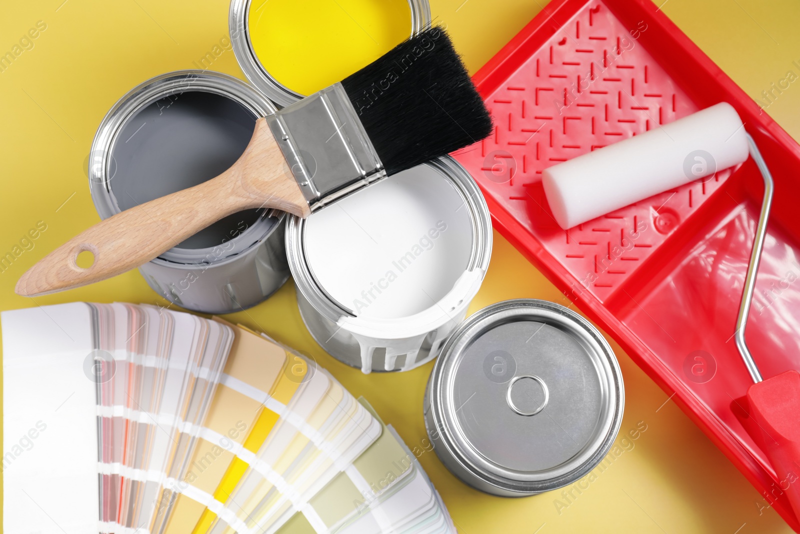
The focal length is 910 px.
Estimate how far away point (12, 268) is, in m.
0.514
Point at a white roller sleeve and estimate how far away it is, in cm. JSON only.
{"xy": [646, 164], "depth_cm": 49.3}
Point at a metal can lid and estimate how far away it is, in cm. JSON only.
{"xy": [526, 396], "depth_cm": 47.0}
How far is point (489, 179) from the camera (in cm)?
51.2
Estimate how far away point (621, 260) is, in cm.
51.1
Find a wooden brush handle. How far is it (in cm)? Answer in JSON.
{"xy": [172, 219], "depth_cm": 39.7}
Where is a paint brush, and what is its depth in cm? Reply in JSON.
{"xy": [298, 157], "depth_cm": 41.4}
